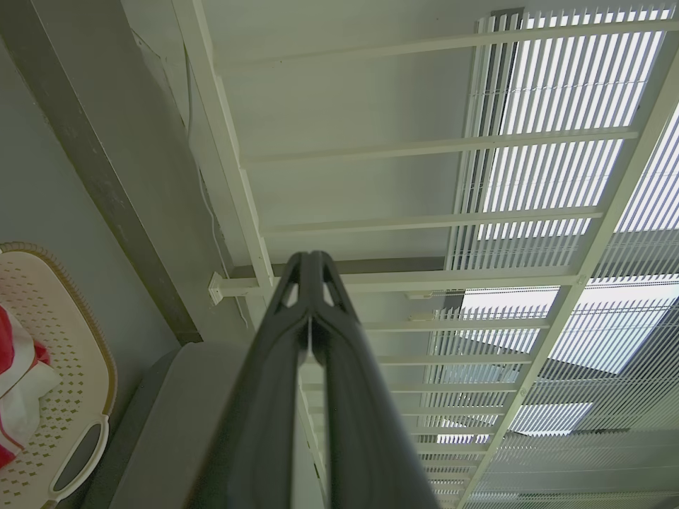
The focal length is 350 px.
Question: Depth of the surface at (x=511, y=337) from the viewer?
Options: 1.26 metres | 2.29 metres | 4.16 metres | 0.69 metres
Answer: 1.26 metres

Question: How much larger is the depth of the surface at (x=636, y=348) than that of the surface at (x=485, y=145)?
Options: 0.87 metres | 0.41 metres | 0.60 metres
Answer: 0.60 metres

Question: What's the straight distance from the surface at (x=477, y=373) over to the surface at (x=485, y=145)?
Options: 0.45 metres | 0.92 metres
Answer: 0.92 metres

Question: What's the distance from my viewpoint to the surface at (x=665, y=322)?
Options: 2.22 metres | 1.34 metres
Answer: 1.34 metres

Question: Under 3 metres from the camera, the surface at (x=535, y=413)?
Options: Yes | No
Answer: Yes

